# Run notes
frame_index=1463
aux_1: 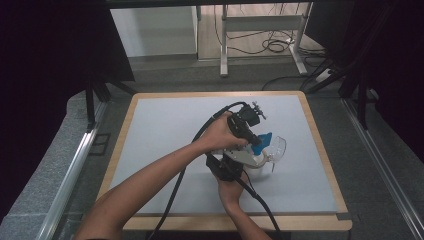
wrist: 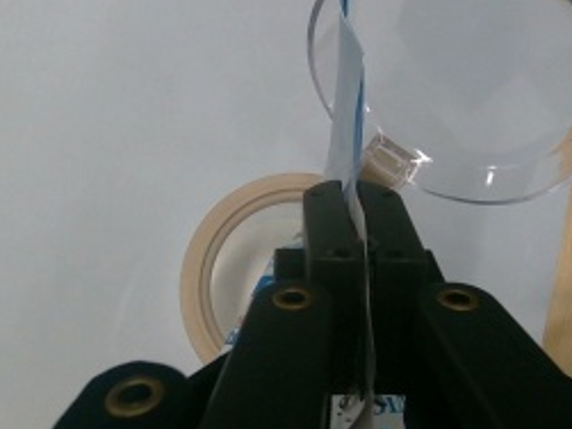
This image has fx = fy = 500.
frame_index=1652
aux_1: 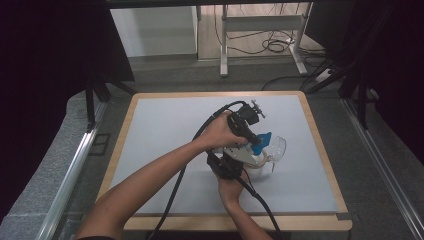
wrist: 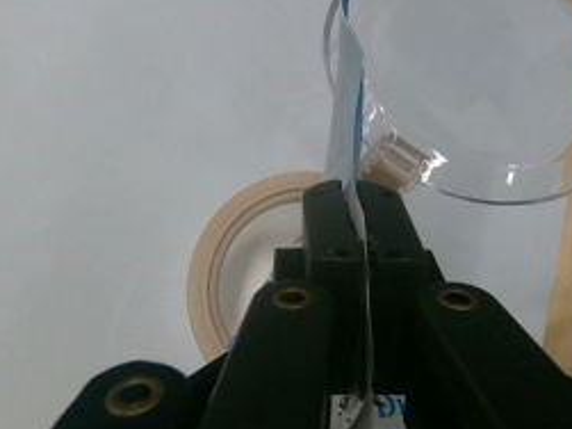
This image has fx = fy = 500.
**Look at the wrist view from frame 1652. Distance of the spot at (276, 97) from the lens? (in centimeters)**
27.7 cm

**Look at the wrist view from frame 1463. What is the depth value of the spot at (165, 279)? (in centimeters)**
25.1 cm

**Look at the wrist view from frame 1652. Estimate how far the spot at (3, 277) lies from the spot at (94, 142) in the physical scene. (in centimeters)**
7.7 cm

